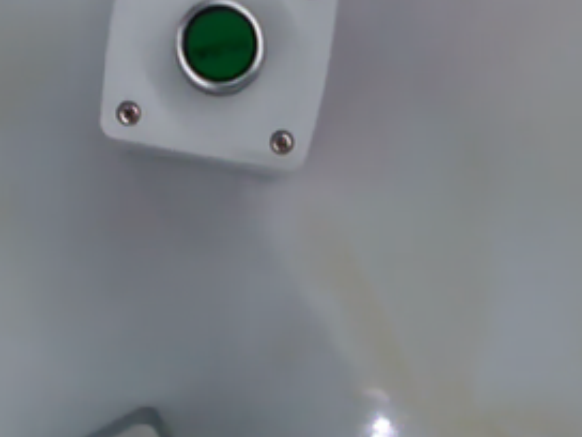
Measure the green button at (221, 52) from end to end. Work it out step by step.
True size ≈ 2.8 cm
Edges: (221, 3), (221, 91)
Size in the image = 91 - 3 = 88 px
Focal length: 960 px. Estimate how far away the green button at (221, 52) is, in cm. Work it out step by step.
Distance from the camera = focal length · true size / size in the image = 960 · 2.8 / 88 = 30.5 cm
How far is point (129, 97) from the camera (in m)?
0.33
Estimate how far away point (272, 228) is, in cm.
40.3
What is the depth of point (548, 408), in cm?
41.0
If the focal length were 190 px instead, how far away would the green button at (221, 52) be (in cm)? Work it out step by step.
Distance from the camera = focal length · true size / size in the image = 190 · 2.8 / 88 = 6.0 cm
